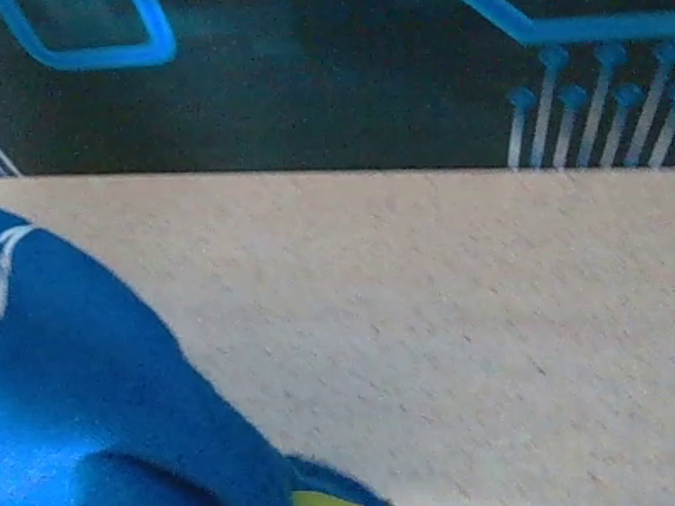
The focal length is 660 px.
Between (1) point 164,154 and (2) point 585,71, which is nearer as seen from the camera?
(2) point 585,71

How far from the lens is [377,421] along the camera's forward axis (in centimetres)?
49.0

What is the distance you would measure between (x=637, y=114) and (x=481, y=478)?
295 mm

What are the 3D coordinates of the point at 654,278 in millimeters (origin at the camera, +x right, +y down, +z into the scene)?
(238, 20, 518)

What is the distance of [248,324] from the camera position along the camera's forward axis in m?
0.547

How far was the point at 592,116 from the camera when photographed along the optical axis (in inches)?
20.70

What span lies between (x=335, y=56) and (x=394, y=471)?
1.011 feet

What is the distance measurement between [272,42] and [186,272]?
8.41 inches

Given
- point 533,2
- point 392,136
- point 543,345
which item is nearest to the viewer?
point 533,2

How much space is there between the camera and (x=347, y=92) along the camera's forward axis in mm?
530

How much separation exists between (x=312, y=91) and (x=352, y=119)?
0.145 ft

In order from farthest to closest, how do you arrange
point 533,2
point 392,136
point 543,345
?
1. point 392,136
2. point 543,345
3. point 533,2

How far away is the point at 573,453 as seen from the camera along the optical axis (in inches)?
18.13

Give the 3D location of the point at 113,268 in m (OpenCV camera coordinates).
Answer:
(-0.210, 0.015, 0.596)

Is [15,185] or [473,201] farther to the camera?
[15,185]

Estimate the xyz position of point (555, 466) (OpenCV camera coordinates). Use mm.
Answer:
(148, 146, 457)

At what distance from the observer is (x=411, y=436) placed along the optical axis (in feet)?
1.578

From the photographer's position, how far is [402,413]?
0.490 m

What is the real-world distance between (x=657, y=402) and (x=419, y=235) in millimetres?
216

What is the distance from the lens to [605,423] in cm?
46.8

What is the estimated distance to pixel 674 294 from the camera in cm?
50.9

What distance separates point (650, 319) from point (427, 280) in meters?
0.164

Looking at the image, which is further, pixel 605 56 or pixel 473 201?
pixel 473 201
